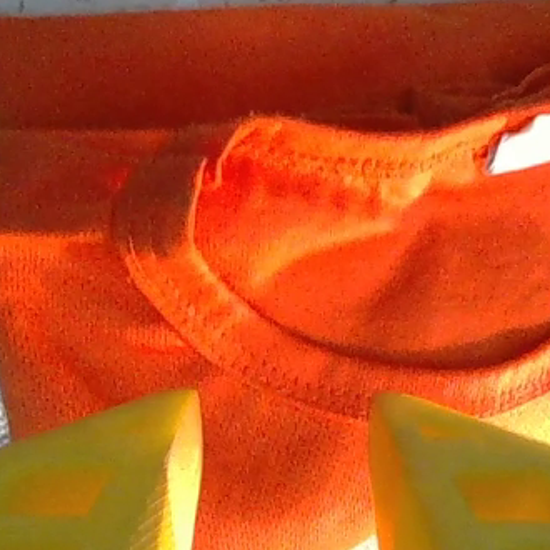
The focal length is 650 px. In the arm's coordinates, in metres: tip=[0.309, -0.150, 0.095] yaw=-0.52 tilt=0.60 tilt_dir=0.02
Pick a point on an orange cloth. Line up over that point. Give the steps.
Orange cloth: pixel (244, 205)
Where the gripper would land: (172, 322)
Offset right in the image ≈ 0.017 m
Offset up in the image ≈ 0.023 m
Image right, in the arm's axes = (cos(yaw), sin(yaw)) = (cos(-0.52), sin(-0.52)) = (0.868, -0.497)
Image up, in the arm's axes = (-sin(yaw), cos(yaw)) = (0.497, 0.868)
Move = offset right · image right + offset up · image up = 0.017 · (0.868, -0.497) + 0.023 · (0.497, 0.868) = (0.026, 0.012) m
Target = tip + move = (0.309, -0.150) + (0.026, 0.012) = (0.335, -0.138) m
Length of the move = √(0.026² + 0.012²) = 0.029 m
Already lined up (within 0.02 m)? 0.029 ≥ 0.02, so no
